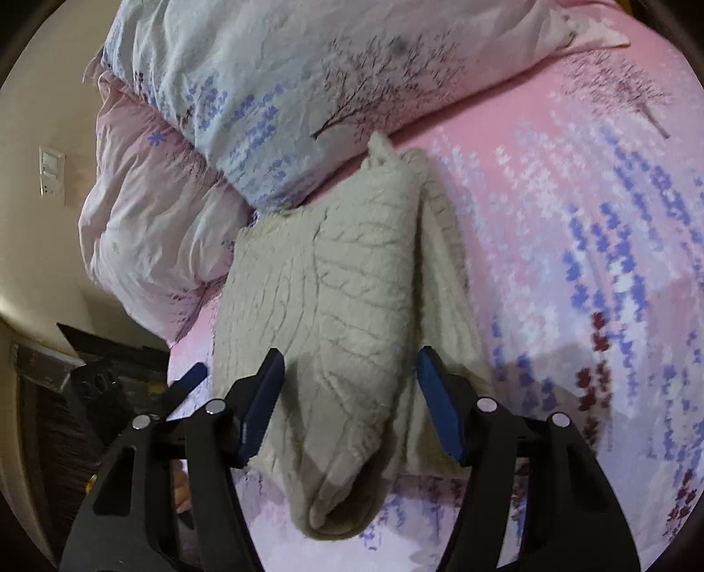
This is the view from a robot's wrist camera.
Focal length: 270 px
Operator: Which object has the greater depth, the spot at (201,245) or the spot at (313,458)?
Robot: spot at (201,245)
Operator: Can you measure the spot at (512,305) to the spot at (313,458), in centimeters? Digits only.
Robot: 12.3
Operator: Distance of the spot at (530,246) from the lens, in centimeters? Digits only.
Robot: 12.1
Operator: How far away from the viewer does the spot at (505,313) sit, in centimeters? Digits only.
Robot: 12.1
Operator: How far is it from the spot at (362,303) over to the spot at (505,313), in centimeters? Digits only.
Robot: 7.6
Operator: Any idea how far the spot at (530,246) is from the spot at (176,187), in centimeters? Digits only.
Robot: 42.4
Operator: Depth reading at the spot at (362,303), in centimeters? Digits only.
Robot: 12.5
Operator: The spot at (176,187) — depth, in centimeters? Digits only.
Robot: 32.4
